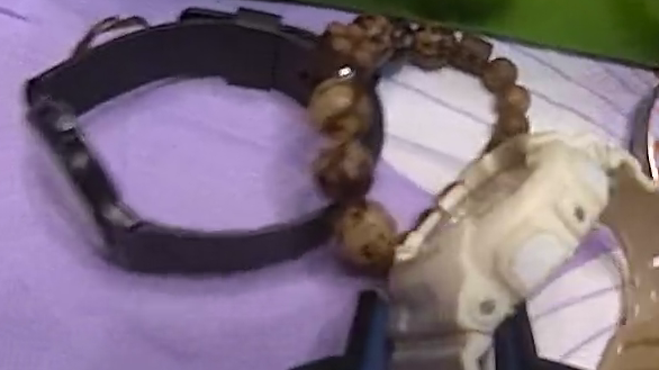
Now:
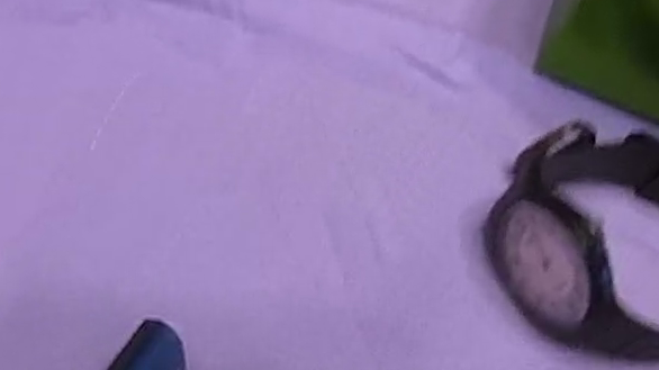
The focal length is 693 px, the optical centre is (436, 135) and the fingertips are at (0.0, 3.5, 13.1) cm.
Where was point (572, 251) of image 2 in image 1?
[62, 163]
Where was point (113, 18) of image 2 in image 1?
out of view
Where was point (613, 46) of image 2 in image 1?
out of view
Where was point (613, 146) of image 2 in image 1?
[159, 32]
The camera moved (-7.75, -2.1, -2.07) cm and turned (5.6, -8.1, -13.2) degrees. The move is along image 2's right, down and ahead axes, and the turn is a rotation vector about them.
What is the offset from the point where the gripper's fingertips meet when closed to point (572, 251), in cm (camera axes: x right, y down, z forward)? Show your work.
In image 1: (62, 163)
Lens distortion: too large to triangulate
Estimated depth ≈ 13.5 cm
Right of the camera = (x − centre x) × depth / focal length = (572 − 436) × 13.5 / 693 = 2.6 cm
Down from the camera = (y − centre y) × depth / focal length = (251 − 135) × 13.5 / 693 = 2.3 cm
From the fingertips = (right, down, depth) − fingertips = (2.6, 2.3, 13.5) − (0.0, 3.5, 13.1) = (2.6, -1.2, 0.4) cm
Between the fingers? maybe
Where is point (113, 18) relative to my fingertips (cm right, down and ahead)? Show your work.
In image 1: out of view, so can't triangulate
Estimated depth ≈ 16.8 cm
Right of the camera ≈ -8.6 cm
Down from the camera ≈ -3.1 cm
From the fingertips = (right, down, depth) − fingertips = (-8.6, -3.1, 16.8) − (0.0, 3.5, 13.1) = (-8.6, -6.6, 3.7) cm
Between the fingers? no
